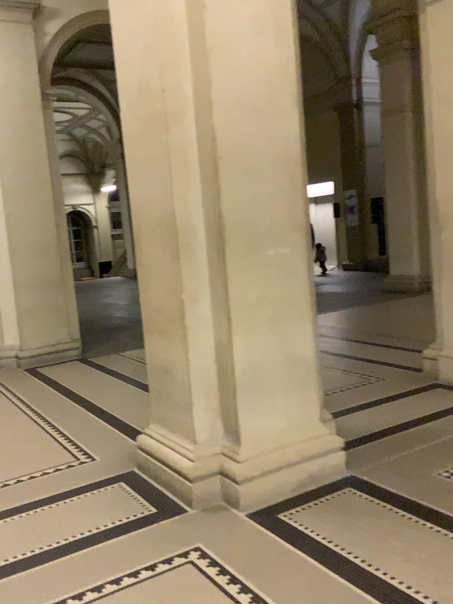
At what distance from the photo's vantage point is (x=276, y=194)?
319 cm

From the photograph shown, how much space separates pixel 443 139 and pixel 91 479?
3560 mm

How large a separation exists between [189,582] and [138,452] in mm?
1494

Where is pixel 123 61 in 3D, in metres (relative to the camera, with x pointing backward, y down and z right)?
(-3.22, -1.29, -0.55)

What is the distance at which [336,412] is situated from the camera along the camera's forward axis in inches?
173

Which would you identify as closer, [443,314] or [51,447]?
[51,447]

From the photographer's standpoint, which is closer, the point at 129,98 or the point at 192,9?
the point at 192,9

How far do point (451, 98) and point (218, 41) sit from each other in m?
2.41

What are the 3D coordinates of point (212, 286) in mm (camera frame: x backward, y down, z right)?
(-3160, -83, -71)

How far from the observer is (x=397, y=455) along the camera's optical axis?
355 centimetres

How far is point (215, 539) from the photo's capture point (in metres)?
2.80

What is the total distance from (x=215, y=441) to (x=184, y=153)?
1.52m

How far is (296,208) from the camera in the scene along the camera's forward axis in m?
3.28

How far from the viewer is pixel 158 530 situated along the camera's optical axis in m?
2.92

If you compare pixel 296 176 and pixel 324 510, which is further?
pixel 296 176

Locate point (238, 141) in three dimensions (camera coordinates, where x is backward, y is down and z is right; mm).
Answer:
(-3051, -806, 62)

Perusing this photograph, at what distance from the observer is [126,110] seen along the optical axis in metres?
3.25

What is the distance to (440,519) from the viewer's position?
2821 millimetres

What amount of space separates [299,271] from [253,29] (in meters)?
1.26

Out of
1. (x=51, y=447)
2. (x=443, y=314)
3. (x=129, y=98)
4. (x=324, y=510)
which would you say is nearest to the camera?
(x=324, y=510)

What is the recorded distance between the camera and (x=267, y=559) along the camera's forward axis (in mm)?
2601

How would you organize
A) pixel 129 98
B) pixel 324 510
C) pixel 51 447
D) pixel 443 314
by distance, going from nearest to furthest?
pixel 324 510
pixel 129 98
pixel 51 447
pixel 443 314

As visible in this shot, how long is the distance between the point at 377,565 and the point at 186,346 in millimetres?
1355
